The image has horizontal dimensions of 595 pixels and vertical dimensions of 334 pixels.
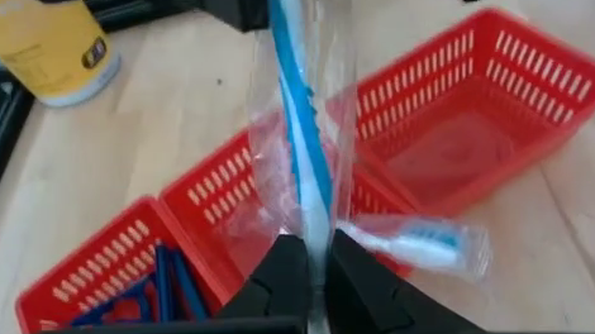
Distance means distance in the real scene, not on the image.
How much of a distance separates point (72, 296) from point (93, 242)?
0.145 ft

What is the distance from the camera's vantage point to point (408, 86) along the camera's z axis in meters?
0.32

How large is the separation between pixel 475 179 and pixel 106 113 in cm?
36.8

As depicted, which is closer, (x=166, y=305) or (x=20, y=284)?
(x=166, y=305)

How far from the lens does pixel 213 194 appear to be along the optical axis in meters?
0.31

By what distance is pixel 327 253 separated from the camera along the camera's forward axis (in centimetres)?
9.1

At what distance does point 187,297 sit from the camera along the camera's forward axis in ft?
0.90

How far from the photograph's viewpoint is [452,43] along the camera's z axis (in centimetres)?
32.1

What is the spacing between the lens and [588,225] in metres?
0.27

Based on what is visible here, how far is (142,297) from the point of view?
0.950ft

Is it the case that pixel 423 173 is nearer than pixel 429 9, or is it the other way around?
pixel 423 173

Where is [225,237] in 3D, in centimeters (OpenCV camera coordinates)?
(-5.5, 5.4, 31.2)

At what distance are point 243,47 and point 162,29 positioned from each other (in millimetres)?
130

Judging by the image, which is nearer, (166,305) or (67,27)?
(166,305)

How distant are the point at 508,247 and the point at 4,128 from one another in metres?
0.50

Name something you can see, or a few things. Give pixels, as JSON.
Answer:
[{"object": "clear-wrapped thin stick", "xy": [295, 105]}]

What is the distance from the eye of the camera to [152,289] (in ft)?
0.96

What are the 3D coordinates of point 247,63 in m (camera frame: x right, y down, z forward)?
(-0.053, -0.108, 0.428)
